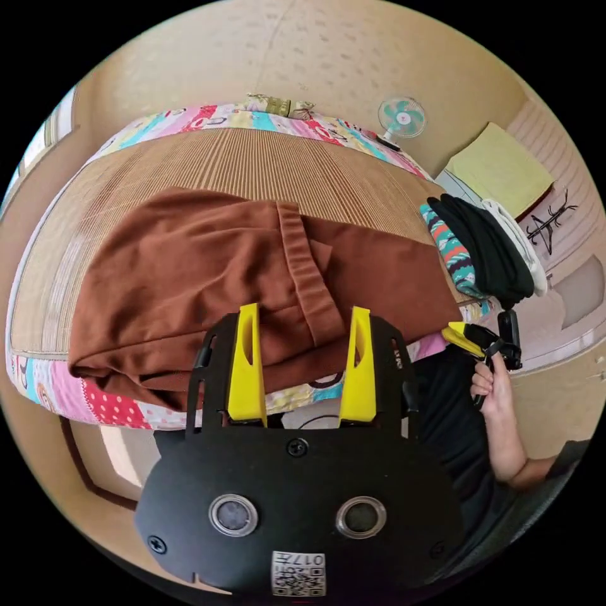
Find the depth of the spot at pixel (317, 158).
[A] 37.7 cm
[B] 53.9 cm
B
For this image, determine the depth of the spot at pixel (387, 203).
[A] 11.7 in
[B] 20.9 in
B
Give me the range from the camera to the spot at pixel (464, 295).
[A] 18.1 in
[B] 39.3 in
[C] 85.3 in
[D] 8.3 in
A
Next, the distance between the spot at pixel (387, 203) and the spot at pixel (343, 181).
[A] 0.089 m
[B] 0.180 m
B
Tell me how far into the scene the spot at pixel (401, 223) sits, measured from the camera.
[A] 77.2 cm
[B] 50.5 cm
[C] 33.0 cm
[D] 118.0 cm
B
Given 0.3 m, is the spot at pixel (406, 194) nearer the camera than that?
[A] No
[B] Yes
A
